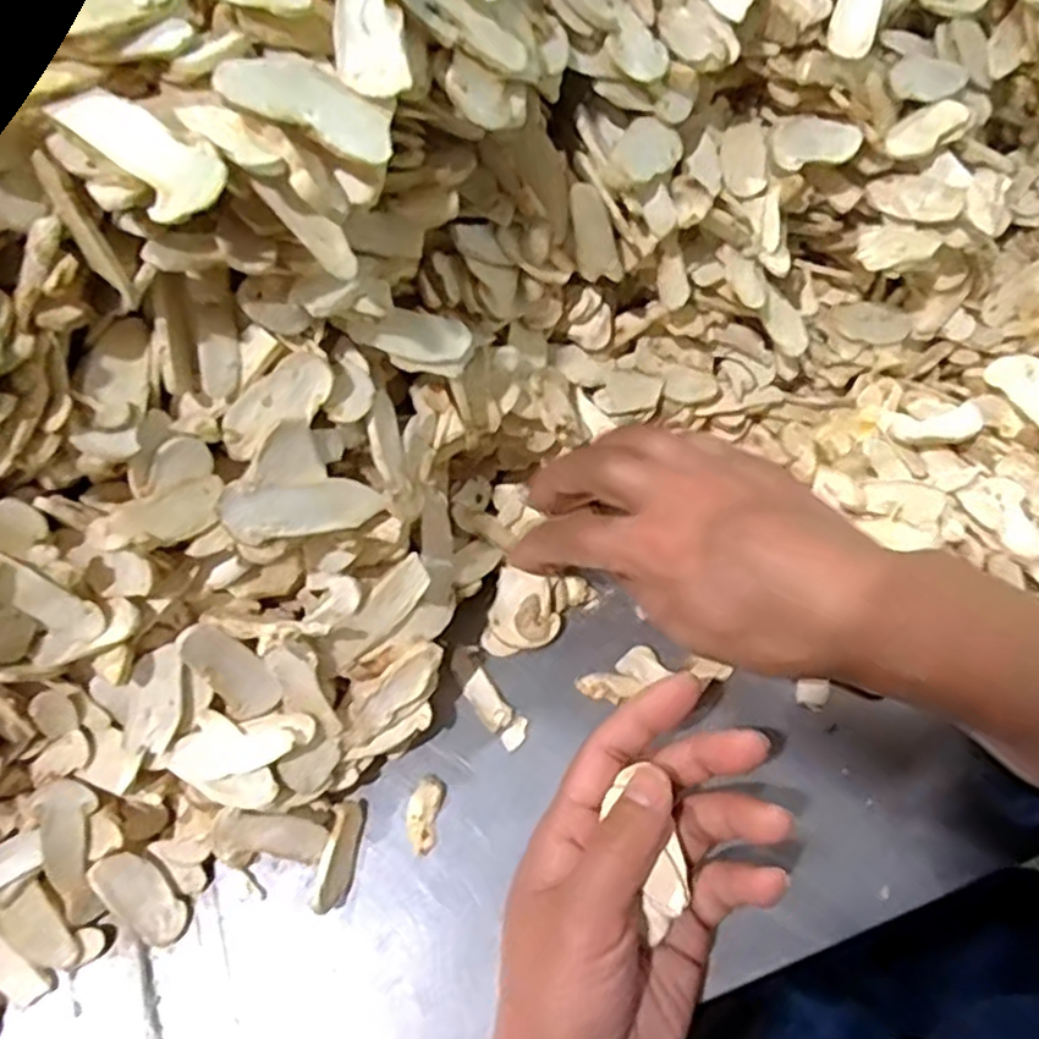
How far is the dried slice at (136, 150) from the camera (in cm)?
22.6
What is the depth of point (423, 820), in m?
0.351
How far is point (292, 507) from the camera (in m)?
0.293
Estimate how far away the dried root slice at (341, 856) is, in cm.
33.8
